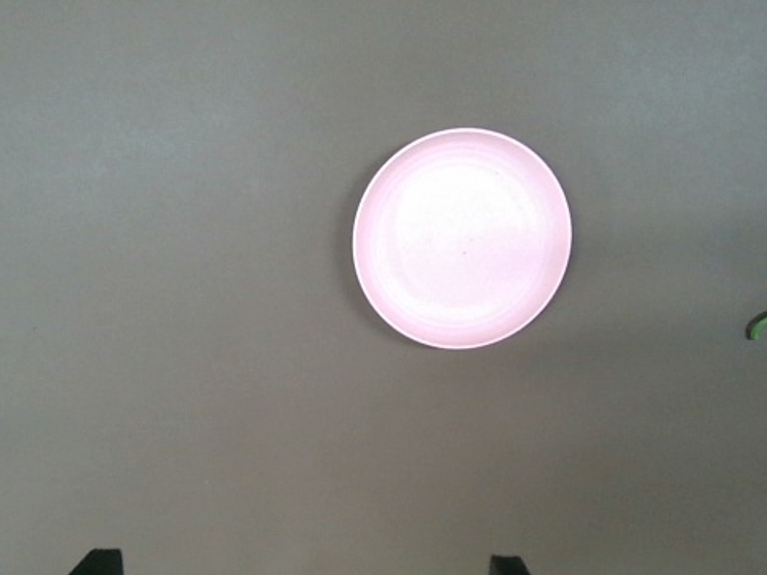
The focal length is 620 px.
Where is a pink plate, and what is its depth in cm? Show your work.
Position in the image: (460, 233)
Opposite edges: (462, 128), (462, 347)
Size in pixels = 347 - 128 = 219 px
Real size ≈ 19.9 cm
Depth = focal length · real size / size in pixels = 620 · 19.9 / 219 = 56.3 cm
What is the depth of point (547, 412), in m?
0.633
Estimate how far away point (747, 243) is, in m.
0.584
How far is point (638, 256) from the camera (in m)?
0.589
